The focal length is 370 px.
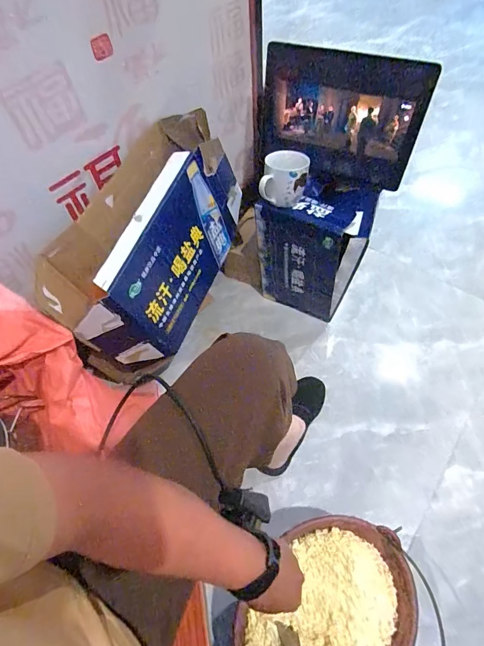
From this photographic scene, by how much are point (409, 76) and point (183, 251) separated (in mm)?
499

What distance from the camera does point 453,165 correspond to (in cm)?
133.0

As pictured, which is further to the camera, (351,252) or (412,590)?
(351,252)

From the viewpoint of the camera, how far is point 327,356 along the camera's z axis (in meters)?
0.916

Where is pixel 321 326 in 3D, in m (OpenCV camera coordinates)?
(0.213, 0.010, 0.984)

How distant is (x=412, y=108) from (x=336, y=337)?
512mm

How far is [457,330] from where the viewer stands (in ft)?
3.098

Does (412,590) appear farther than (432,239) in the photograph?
No

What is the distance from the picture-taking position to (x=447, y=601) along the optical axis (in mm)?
637

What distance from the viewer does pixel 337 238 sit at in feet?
2.367

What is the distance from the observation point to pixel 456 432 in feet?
2.638

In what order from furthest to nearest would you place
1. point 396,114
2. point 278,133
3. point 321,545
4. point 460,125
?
point 460,125 → point 278,133 → point 396,114 → point 321,545

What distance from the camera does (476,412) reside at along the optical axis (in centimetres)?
82.7

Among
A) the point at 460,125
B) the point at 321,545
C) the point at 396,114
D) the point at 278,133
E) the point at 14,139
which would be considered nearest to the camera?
the point at 14,139

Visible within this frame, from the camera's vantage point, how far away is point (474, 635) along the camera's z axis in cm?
61.5

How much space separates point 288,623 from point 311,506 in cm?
22.7

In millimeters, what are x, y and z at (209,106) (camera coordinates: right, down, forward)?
(-65, -430, 730)

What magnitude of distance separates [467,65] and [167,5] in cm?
170.4

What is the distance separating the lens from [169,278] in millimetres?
699

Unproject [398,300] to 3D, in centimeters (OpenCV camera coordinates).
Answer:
(42.3, -6.0, 99.5)

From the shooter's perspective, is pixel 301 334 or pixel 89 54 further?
pixel 301 334

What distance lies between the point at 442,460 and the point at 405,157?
62.5 centimetres

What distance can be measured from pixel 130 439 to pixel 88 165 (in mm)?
473
